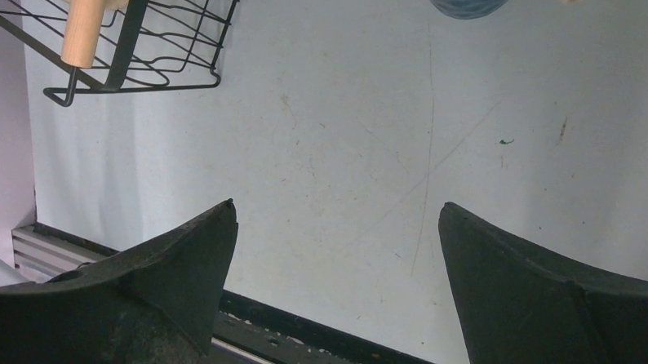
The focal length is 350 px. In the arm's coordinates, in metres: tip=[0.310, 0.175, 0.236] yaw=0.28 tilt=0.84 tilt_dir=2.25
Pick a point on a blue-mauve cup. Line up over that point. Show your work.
Blue-mauve cup: at (473, 2)
Going straight down, the gripper lands at: (426, 157)
Gap right in the picture ≈ 0.041 m
Gap up in the picture ≈ 0.125 m
Picture right, in the arm's axes = (cos(yaw), sin(yaw)) = (cos(0.28), sin(0.28)) = (0.961, 0.276)
Picture up, in the arm's axes = (-sin(yaw), cos(yaw)) = (-0.276, 0.961)
Move = gap right × picture right + gap up × picture up = 0.041 × (0.961, 0.276) + 0.125 × (-0.276, 0.961) = (0.005, 0.131) m
Target = tip + move = (0.310, 0.175) + (0.005, 0.131) = (0.315, 0.306) m
Length of the move = √(0.005² + 0.131²) = 0.131 m
Lined up to begin with (within 0.02 m)? 0.131 ≥ 0.02, so no
